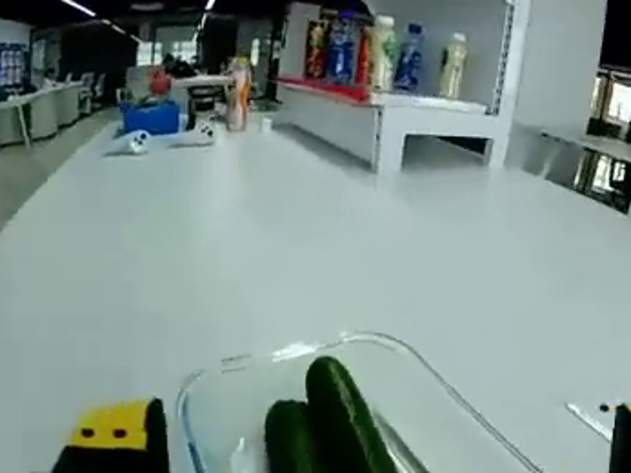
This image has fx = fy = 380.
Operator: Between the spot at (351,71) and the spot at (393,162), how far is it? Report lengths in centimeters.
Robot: 35.5 cm
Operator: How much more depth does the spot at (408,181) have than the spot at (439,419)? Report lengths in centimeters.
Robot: 52.9 cm
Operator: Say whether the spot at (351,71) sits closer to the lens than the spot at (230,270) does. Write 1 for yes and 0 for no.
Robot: 0
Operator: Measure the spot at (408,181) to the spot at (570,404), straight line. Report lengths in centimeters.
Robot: 59.0 cm
